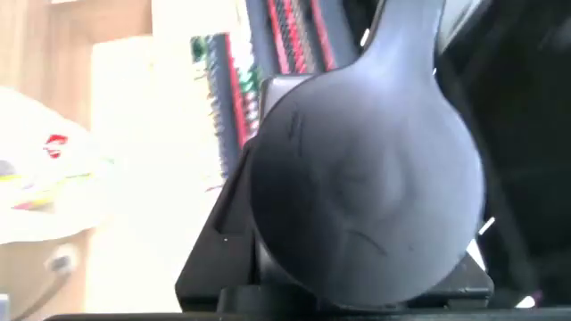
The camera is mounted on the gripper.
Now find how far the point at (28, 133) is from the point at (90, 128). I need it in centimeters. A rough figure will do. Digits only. 25
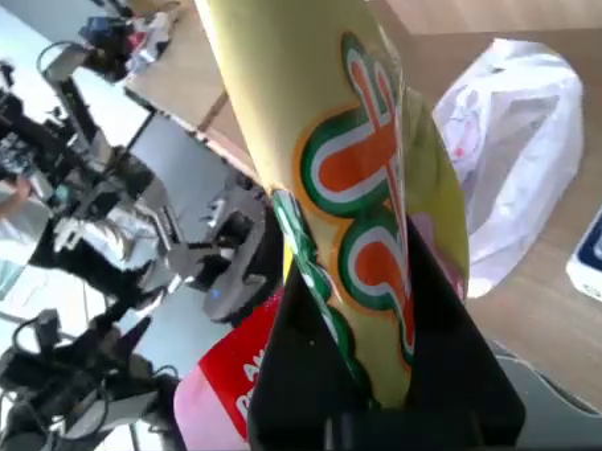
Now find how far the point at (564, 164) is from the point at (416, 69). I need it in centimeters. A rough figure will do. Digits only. 39
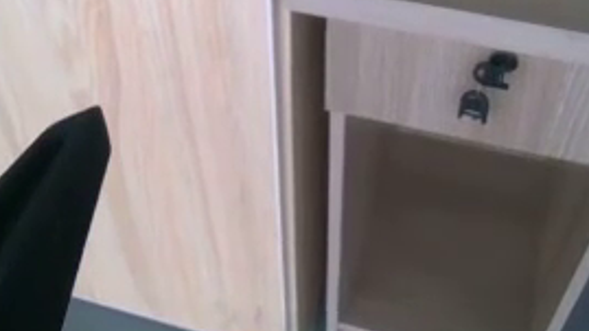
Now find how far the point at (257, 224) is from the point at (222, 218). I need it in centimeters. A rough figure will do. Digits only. 4
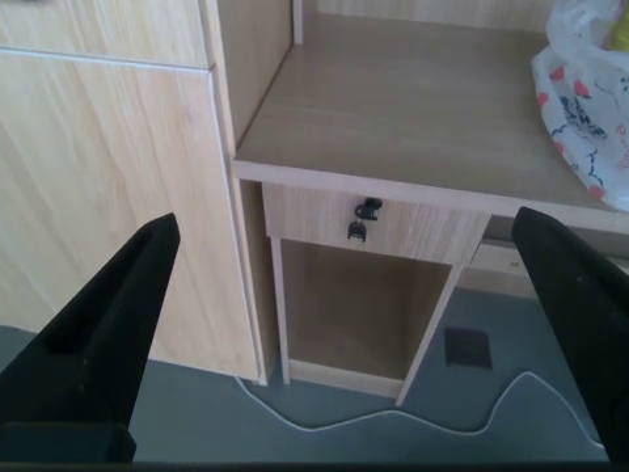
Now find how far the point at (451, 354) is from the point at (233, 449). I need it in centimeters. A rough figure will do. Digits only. 56
